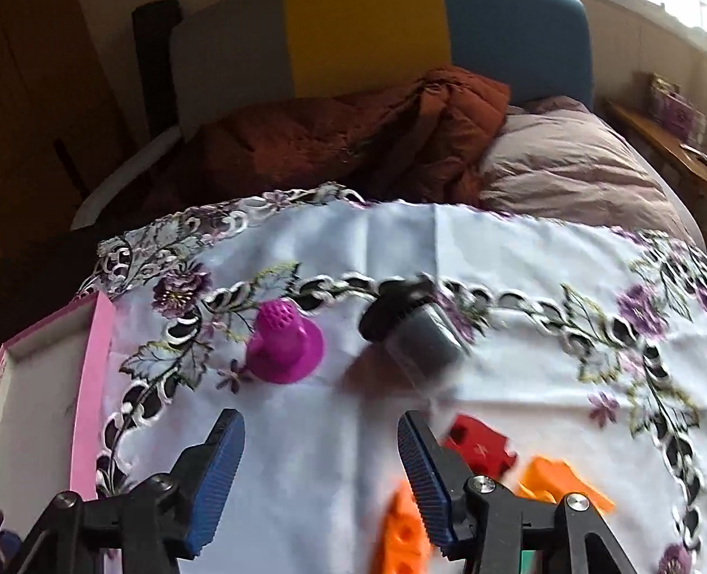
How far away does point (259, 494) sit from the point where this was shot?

Depth: 6.5 in.

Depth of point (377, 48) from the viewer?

Roughly 25.8 in from the viewpoint.

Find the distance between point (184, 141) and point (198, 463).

Close to 41.3 in.

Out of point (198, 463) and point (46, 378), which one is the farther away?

Point (46, 378) is further away.

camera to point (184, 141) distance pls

Maybe 34.6 in.

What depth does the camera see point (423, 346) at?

Somewhere near 7.6 in.

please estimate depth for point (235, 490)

About 6.6 in.

